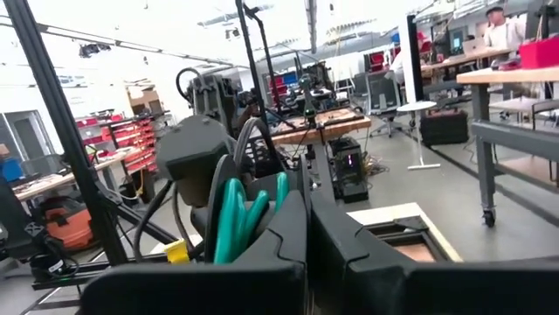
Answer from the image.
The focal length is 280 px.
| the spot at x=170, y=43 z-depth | 540.9cm |
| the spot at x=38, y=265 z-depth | 75.7cm |
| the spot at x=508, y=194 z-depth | 220.0cm |
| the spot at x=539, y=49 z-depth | 115.5cm |
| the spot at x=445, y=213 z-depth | 215.3cm |
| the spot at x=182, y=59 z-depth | 562.2cm |
